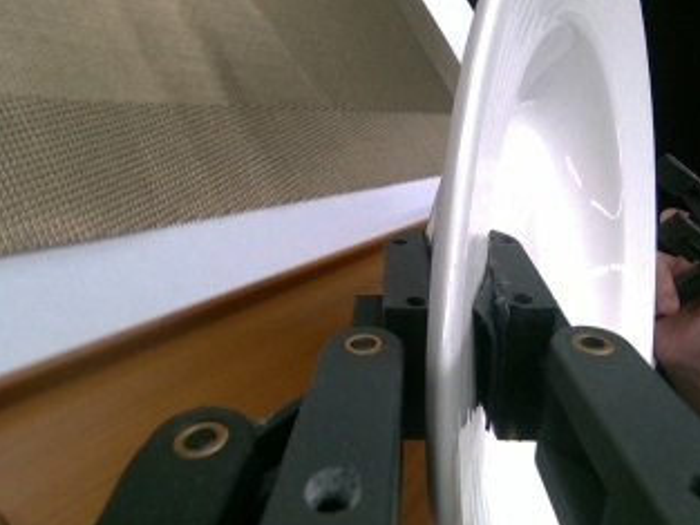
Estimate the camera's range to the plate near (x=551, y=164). Estimated at 17.2 cm.
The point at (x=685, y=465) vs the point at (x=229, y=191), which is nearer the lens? the point at (x=685, y=465)
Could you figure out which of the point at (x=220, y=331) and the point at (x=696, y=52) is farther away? That would be the point at (x=696, y=52).
